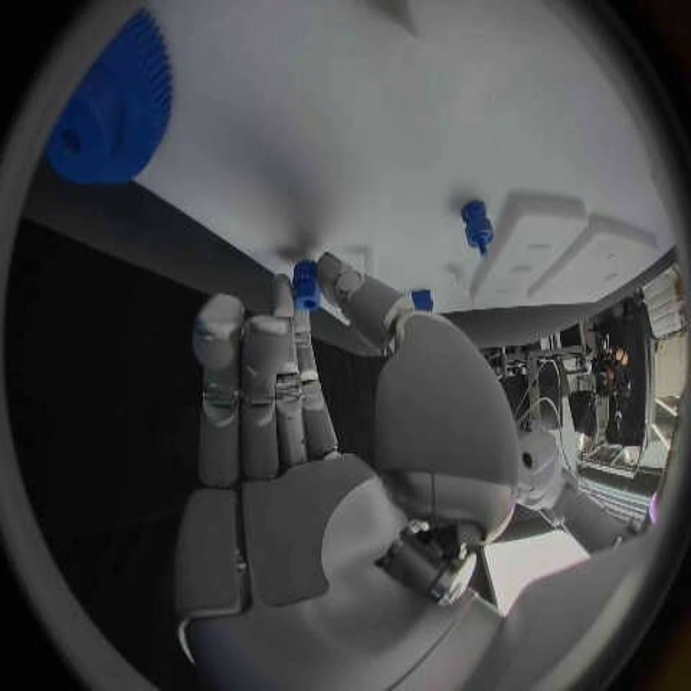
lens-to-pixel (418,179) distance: 3 in.
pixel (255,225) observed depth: 4 in.
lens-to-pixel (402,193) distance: 3 in.
